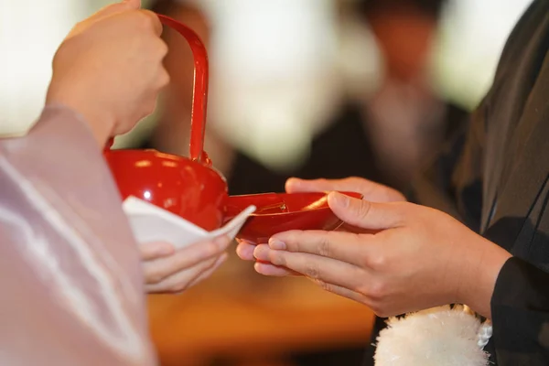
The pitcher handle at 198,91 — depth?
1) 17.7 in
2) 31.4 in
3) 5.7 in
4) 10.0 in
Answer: 2) 31.4 in
